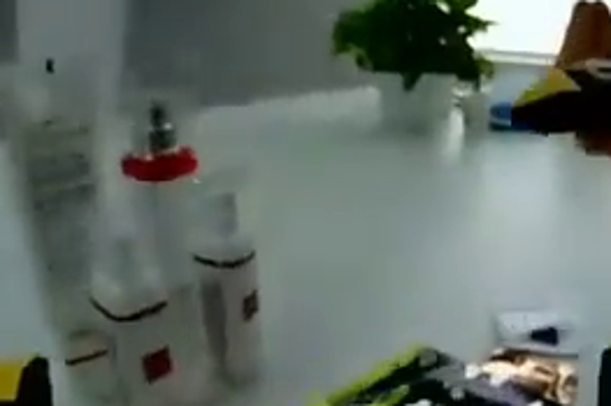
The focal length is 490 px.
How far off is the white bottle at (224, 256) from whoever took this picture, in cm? About 24.1cm.
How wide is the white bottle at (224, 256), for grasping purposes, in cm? About 3.0cm.
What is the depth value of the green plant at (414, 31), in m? About 1.014m.
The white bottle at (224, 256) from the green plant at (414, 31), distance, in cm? About 86.2cm.
